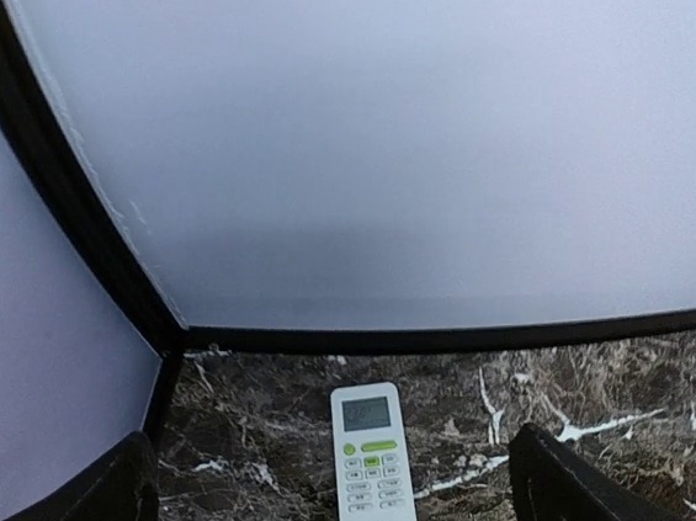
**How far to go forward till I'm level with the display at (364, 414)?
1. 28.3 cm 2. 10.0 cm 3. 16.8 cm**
3. 16.8 cm

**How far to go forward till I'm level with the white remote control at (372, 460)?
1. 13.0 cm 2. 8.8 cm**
1. 13.0 cm

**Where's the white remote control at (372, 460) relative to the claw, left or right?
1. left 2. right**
2. right

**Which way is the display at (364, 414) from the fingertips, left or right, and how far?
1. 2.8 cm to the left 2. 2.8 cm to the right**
2. 2.8 cm to the right

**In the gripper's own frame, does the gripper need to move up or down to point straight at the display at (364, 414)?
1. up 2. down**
2. down

